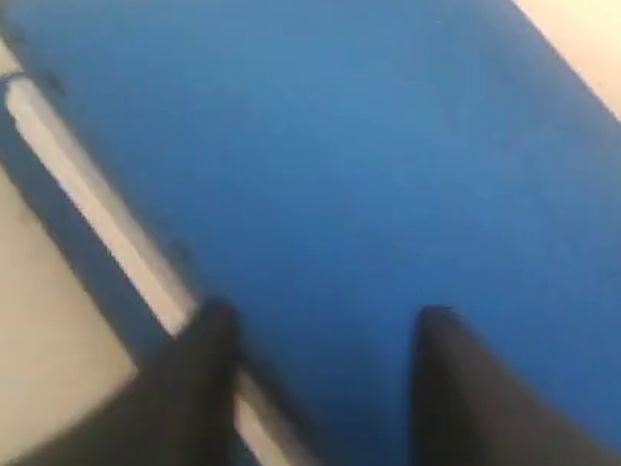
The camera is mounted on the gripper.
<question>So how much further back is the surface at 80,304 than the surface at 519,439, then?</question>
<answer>0.069 metres</answer>
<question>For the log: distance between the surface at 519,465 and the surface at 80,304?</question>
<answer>0.100 metres</answer>
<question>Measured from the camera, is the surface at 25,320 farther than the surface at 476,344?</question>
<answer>Yes</answer>
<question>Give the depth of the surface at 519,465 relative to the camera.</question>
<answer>0.085 metres</answer>
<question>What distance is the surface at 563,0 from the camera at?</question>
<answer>0.298 metres</answer>
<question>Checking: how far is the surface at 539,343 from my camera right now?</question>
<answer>0.163 metres</answer>
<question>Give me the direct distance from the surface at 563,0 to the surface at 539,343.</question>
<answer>0.187 metres</answer>
